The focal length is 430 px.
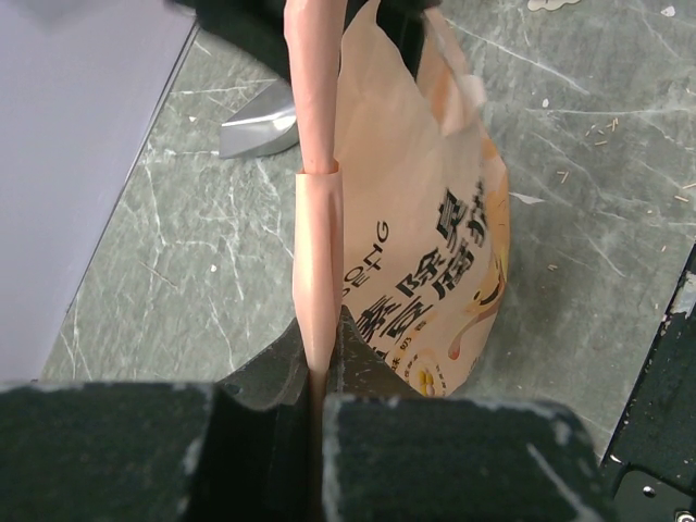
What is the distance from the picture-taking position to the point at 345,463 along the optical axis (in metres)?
0.031

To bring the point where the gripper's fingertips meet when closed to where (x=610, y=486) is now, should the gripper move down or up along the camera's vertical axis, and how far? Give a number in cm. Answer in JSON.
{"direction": "down", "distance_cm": 12.9}

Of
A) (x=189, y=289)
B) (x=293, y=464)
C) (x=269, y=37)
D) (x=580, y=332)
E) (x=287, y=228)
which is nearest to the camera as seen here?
(x=293, y=464)

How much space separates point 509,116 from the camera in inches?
14.87

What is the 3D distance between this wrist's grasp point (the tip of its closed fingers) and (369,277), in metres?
0.020

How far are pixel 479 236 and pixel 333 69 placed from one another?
0.151 m

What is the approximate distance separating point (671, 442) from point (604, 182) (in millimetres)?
185

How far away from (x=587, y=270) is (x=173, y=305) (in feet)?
1.534

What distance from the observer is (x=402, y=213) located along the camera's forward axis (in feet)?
0.529

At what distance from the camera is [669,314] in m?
0.285

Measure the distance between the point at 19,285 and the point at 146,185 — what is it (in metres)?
0.245

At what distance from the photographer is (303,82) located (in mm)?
88

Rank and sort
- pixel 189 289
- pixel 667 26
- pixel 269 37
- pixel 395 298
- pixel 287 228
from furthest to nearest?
pixel 189 289
pixel 287 228
pixel 667 26
pixel 395 298
pixel 269 37

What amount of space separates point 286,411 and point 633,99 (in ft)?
1.261

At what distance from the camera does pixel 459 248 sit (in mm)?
203

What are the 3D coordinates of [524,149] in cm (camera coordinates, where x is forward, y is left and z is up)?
(36.3, -15.3, 9.8)

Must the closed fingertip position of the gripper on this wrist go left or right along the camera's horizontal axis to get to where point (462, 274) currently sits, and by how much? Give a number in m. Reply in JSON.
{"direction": "right", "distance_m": 0.065}

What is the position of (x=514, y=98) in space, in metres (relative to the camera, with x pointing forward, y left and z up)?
(0.379, -0.151, 0.148)

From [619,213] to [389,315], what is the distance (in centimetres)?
23.8

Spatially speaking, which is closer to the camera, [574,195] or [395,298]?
[395,298]

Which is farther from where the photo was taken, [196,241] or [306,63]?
[196,241]

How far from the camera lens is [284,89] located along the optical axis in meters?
0.503

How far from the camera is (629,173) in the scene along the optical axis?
318 mm

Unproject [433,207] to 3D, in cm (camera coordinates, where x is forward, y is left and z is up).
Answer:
(17.6, -3.6, 2.3)

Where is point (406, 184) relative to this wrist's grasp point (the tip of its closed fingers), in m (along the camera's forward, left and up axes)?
(0.010, -0.028, 0.047)

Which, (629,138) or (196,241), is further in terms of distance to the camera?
(196,241)

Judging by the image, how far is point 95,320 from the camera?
631 millimetres
